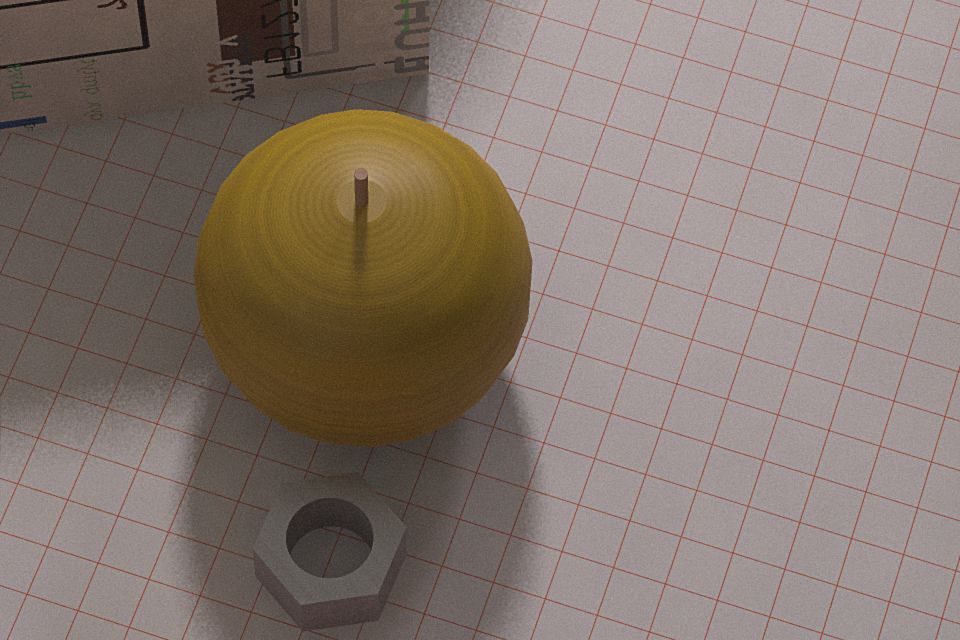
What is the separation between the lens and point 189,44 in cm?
66.7

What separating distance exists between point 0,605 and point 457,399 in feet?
0.32

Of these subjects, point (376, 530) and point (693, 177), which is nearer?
point (376, 530)

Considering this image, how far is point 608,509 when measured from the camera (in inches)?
25.55

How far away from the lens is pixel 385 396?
615mm

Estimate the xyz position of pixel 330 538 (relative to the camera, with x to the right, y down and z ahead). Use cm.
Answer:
(-2.9, 4.3, 64.5)

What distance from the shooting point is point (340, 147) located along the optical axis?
2.029ft

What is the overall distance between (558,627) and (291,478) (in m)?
0.06

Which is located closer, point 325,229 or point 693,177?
point 325,229

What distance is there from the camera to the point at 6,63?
661mm

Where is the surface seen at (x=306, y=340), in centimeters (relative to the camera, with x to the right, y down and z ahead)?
(-3.2, 0.4, 60.9)

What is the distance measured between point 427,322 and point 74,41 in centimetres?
10.3

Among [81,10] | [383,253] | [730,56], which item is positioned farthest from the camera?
[730,56]

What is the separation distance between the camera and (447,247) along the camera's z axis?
0.61 metres

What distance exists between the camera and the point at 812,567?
64.4 cm

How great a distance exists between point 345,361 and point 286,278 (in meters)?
0.02

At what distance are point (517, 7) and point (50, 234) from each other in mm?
111

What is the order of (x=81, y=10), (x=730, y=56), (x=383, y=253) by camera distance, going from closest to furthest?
(x=383, y=253) → (x=81, y=10) → (x=730, y=56)

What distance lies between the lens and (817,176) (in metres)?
0.69

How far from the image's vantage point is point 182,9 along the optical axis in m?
0.66

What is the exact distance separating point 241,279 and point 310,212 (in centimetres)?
1.8

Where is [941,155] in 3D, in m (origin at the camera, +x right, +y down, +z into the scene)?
(0.096, -0.034, 0.688)

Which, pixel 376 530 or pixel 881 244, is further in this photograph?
pixel 881 244
